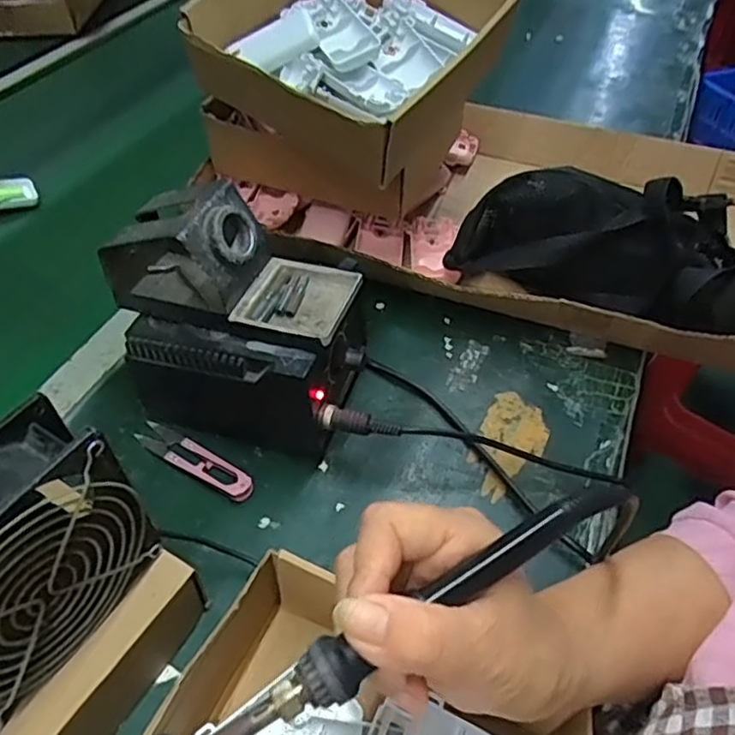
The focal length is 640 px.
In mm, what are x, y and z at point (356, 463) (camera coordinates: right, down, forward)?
(-8, 71, 477)

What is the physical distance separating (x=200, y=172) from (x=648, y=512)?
1.029 m

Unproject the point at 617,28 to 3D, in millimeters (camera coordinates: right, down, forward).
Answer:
(411, -558, 1062)

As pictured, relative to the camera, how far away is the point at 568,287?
542 mm

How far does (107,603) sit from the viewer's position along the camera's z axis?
0.336 metres

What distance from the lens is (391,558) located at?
0.241 meters

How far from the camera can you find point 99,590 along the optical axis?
327 millimetres

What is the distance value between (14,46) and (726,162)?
1.029 meters

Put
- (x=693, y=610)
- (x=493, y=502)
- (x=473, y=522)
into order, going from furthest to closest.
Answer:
(x=493, y=502) → (x=693, y=610) → (x=473, y=522)

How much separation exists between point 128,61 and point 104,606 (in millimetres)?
912

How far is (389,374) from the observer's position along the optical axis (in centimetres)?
52.7

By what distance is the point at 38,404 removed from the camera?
292mm

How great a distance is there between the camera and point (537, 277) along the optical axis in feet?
1.808

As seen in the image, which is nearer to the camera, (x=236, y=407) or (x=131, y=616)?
(x=131, y=616)

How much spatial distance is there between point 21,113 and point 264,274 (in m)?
0.748

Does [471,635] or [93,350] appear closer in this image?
[471,635]

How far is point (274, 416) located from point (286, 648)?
6.46 inches

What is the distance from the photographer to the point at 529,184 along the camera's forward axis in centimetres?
54.8

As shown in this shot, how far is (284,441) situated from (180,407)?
8.9cm

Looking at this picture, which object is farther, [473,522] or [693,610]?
[693,610]

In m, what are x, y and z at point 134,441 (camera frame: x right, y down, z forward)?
(-0.175, 0.055, 0.482)

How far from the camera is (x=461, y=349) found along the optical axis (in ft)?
1.811

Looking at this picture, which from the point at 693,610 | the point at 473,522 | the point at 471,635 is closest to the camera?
the point at 471,635
